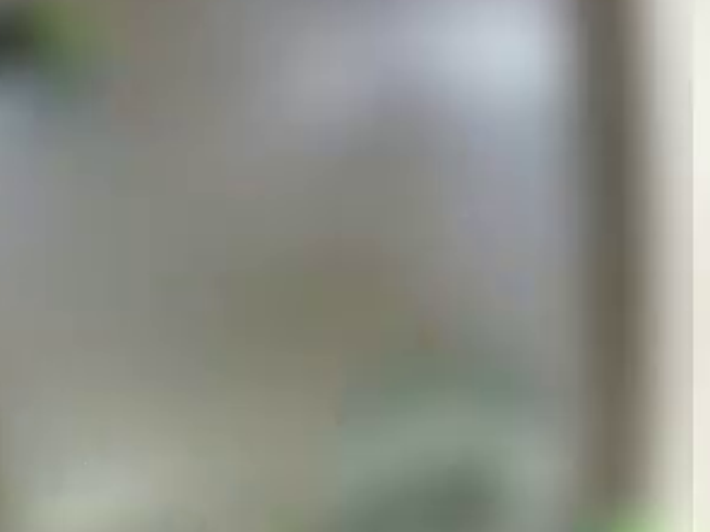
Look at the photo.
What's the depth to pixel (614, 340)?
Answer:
0.308 m
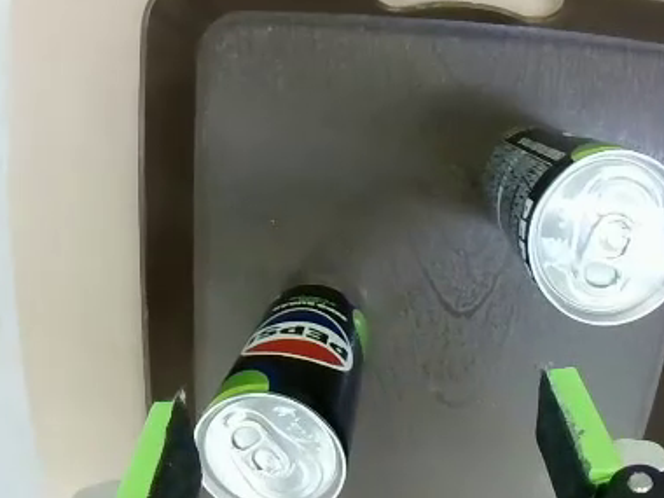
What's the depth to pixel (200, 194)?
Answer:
0.305 m
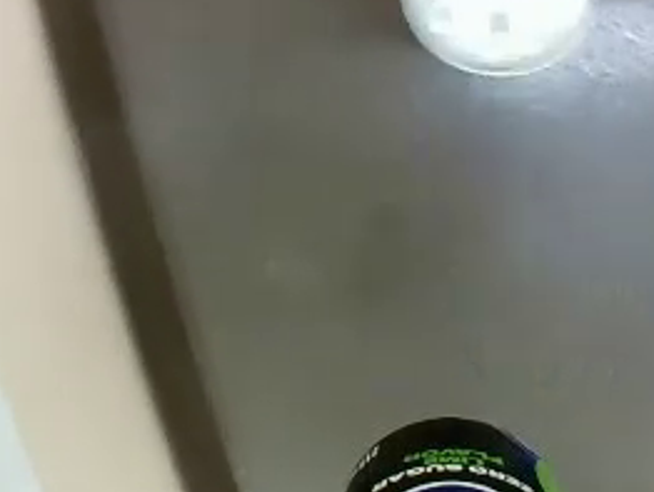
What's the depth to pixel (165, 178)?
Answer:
0.405 m
